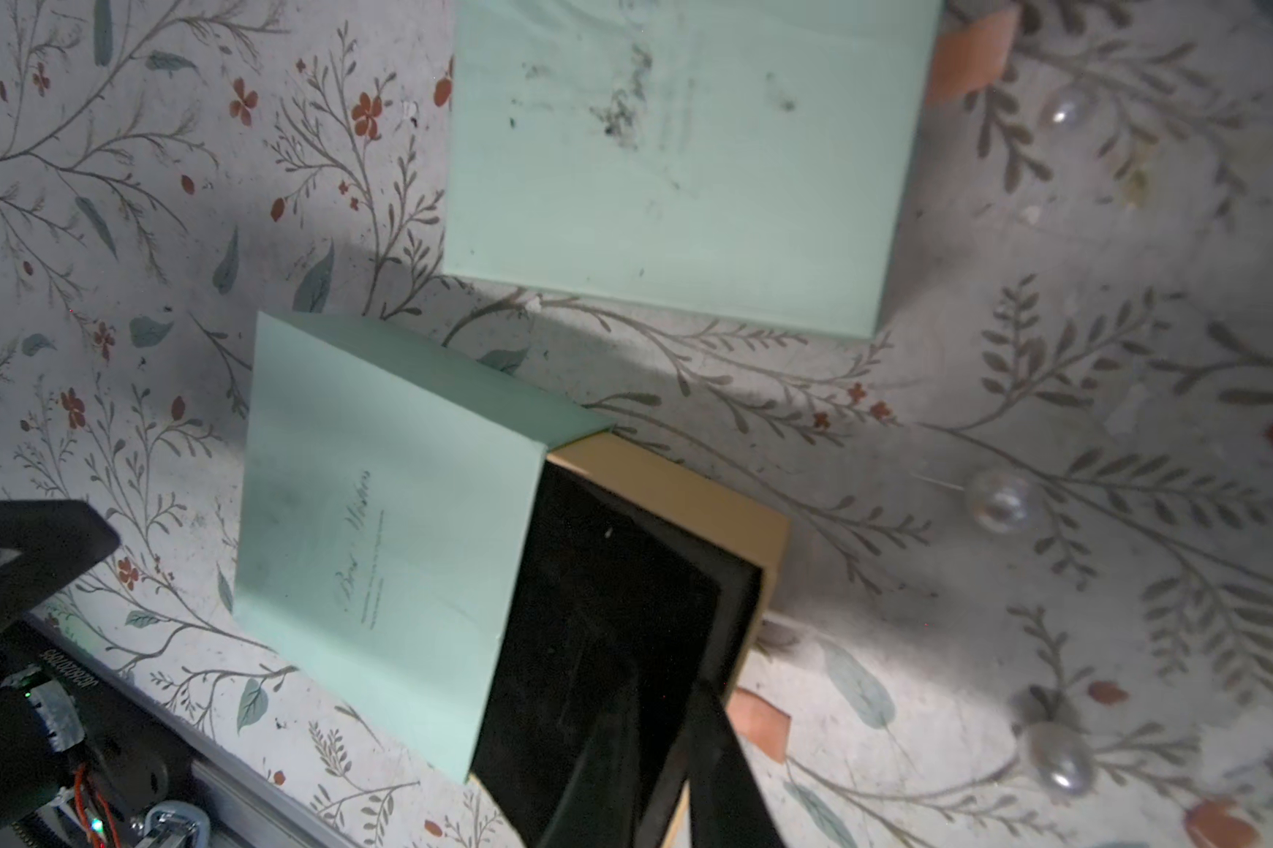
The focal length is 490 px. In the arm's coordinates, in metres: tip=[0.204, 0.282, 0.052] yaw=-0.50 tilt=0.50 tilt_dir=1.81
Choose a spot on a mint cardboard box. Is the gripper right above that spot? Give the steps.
Mint cardboard box: pixel (481, 555)
Spot straight below the gripper: (675, 702)
Error right in the picture ~ -0.049 m
Error up in the picture ~ 0.021 m
Picture right, in the arm's axes = (cos(yaw), sin(yaw)) = (cos(-0.50), sin(-0.50)) = (0.878, -0.479)
Picture up, in the arm's axes = (-sin(yaw), cos(yaw)) = (0.479, 0.878)
Move = error right * picture right + error up * picture up = -0.049 * (0.878, -0.479) + 0.021 * (0.479, 0.878) = (-0.033, 0.042) m
Target = tip + move = (0.204, 0.282) + (-0.033, 0.042) = (0.171, 0.324) m
Distance to move = sqrt((-0.033)**2 + 0.042**2) = 0.053 m
Lined up (within 0.02 m)? 0.053 >= 0.02, so no
